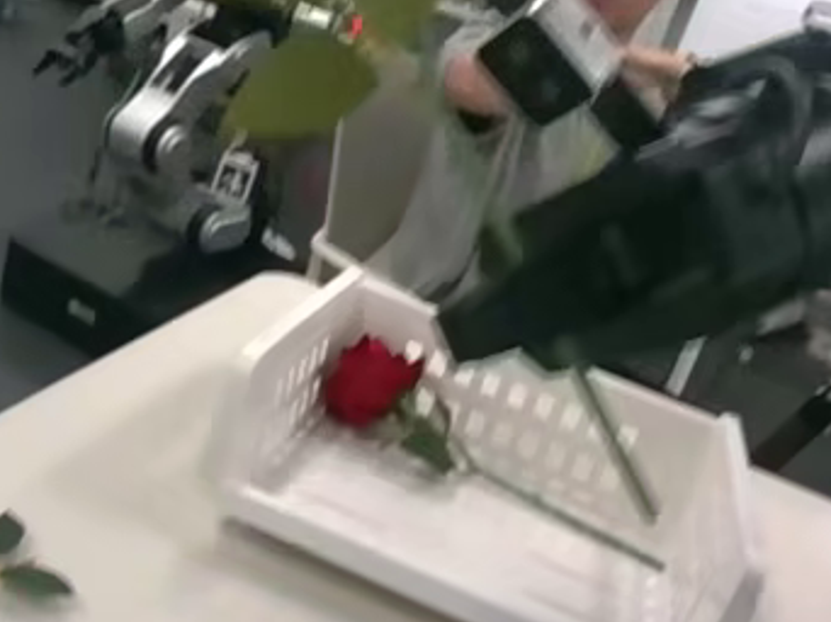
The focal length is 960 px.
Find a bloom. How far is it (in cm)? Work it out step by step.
Pixel: (368, 380)
Opposite edges: (341, 352), (393, 404)
Apparent size = sqrt((393 - 341)^2 + (404 - 352)^2) = 74 px
Physical size ≈ 6.0 cm
Distance from the camera = focal length * physical size / apparent size = 960 * 6.0 / 74 = 77.8 cm
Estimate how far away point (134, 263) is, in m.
2.433
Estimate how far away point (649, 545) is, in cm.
77.7
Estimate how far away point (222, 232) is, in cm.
248.8
